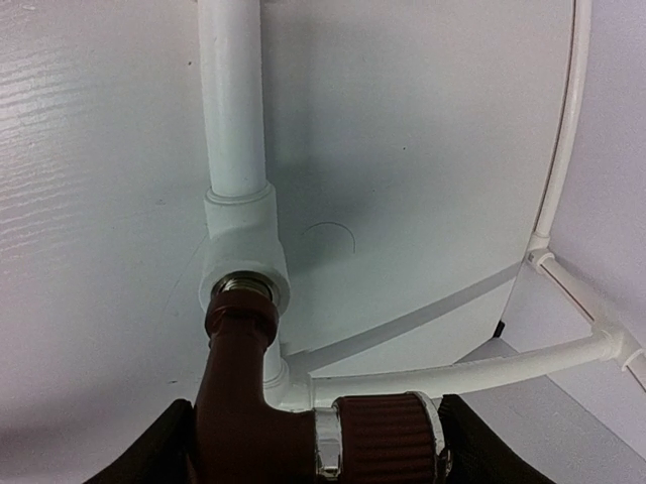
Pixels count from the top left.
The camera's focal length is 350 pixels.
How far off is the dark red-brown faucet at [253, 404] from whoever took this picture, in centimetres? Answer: The depth of the dark red-brown faucet at [253, 404] is 7.8 centimetres.
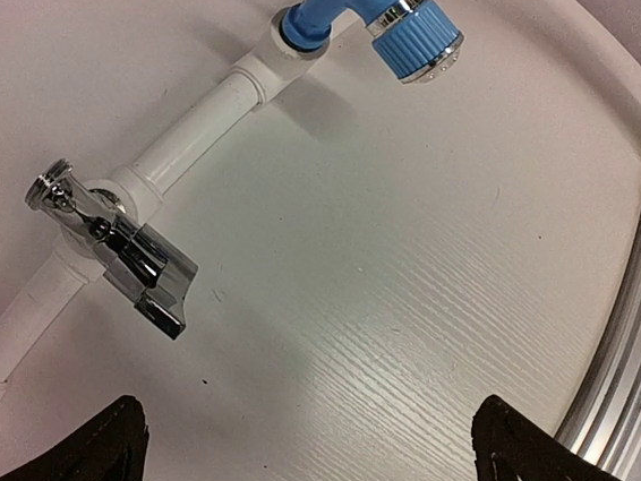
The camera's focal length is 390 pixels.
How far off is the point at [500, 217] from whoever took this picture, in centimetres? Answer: The depth of the point at [500, 217] is 25.8 centimetres.
